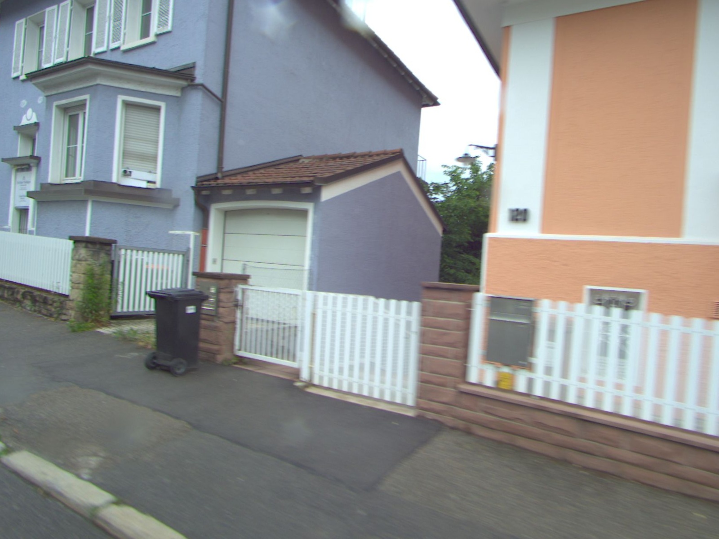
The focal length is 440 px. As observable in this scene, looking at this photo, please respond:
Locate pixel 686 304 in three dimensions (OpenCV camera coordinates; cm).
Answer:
(358, 37, 463)

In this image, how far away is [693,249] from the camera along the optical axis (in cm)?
462

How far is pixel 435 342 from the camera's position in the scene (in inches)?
161

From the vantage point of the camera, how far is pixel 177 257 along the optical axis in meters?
8.70

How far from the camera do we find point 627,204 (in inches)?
198

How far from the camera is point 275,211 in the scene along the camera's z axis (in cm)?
862

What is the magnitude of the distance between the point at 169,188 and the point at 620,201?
8175 mm

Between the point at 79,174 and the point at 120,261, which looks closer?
the point at 120,261

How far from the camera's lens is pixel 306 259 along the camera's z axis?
810 centimetres

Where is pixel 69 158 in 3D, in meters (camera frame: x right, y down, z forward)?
(-6.33, -2.33, 10.20)

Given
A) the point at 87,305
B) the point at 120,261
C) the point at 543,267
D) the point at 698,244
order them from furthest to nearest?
the point at 120,261 → the point at 87,305 → the point at 543,267 → the point at 698,244

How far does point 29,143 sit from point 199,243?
7797 millimetres

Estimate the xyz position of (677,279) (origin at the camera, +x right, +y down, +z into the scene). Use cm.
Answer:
(350, 10, 467)

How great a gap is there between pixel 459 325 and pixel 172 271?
21.1ft

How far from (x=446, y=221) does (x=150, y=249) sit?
30.2ft

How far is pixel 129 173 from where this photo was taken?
367 inches

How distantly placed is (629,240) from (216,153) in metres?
7.72

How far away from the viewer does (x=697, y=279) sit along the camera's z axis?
4.58 meters

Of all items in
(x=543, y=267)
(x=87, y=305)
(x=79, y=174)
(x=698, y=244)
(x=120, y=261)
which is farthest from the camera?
(x=79, y=174)

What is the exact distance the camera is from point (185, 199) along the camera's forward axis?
9161 mm

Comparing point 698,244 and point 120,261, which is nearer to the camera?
point 698,244

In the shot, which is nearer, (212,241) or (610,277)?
(610,277)

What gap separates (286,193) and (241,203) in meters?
1.12
